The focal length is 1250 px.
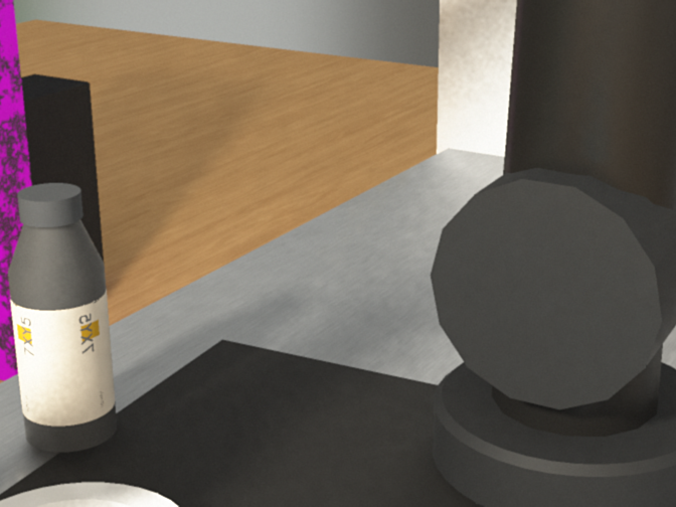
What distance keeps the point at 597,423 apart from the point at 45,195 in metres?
0.283

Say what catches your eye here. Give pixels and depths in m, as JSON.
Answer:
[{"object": "bottle", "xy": [60, 324], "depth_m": 0.615}]

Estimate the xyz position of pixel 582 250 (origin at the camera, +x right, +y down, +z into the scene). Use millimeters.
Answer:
(103, -1, 525)

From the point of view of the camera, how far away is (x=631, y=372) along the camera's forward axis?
531 millimetres

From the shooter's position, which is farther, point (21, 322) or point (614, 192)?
point (21, 322)

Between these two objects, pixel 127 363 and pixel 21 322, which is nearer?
pixel 21 322

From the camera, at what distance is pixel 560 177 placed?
53.0 cm

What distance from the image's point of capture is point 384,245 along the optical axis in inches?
36.34

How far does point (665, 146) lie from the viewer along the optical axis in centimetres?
53.4

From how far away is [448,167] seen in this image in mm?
1111

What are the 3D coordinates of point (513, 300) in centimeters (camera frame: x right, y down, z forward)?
(7.7, 2.1, 54.8)

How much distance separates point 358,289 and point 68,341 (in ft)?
0.881

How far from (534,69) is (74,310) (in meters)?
0.251

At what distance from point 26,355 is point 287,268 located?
28.5 centimetres

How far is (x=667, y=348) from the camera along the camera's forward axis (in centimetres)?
75.1

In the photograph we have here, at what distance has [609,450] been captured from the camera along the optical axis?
564mm

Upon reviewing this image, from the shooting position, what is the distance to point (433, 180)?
107.4 centimetres
